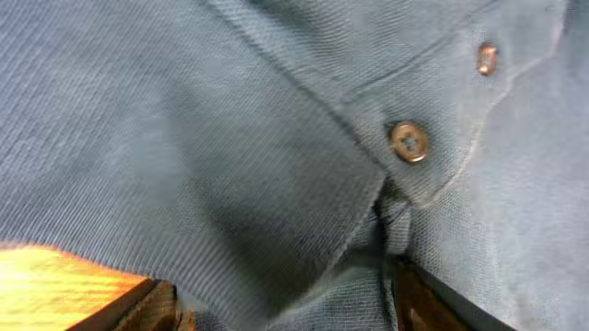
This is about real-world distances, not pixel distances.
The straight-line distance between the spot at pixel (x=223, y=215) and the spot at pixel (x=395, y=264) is 2 in.
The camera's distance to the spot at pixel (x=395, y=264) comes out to 4 in.
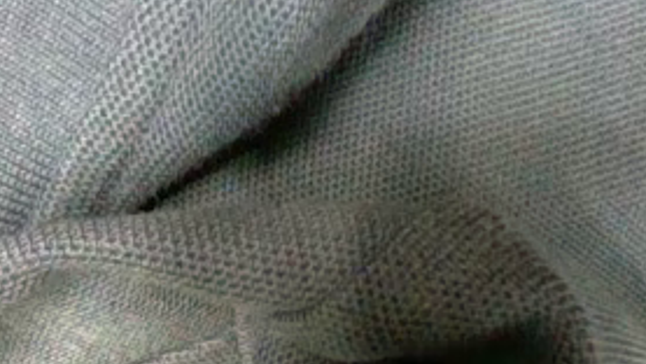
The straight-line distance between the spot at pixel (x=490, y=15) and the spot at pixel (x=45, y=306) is 3 in.
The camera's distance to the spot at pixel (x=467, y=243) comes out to 3 in.
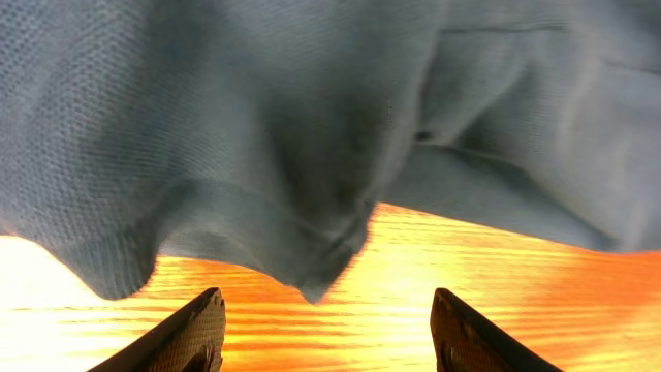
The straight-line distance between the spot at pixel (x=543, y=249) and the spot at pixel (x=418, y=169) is 4 in.
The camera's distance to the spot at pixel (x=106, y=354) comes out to 5 in.
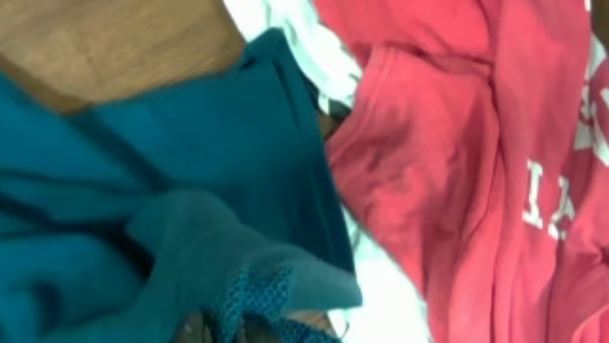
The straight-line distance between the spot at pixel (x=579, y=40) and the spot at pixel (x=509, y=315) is 7 in.
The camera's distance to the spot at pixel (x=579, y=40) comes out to 15 in.
